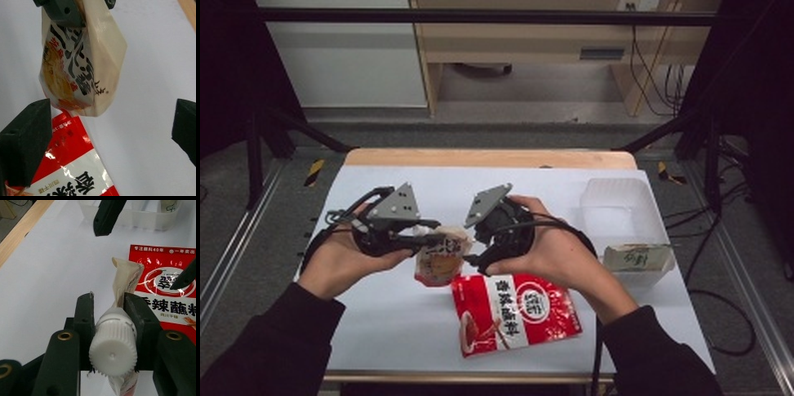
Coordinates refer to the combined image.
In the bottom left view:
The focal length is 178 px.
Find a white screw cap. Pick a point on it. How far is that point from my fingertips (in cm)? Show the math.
Where the fingertips would meet: pixel (105, 309), depth ~ 11.4 cm
White screw cap: pixel (113, 341), depth ~ 7.4 cm
Forward = object depth - fingertip depth = 7.4 - 11.4 = -4.0 cm
Right of the fingertips ~ 0.0 cm
Down from the fingertips ~ 1.1 cm
Total distance = sqrt(forward**2 + right**2 + down**2) = sqrt((-4.0)**2 + 0.0**2 + 1.1**2) = 4.1 cm
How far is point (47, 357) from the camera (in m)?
0.061
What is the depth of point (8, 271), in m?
0.412
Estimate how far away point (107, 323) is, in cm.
8.4
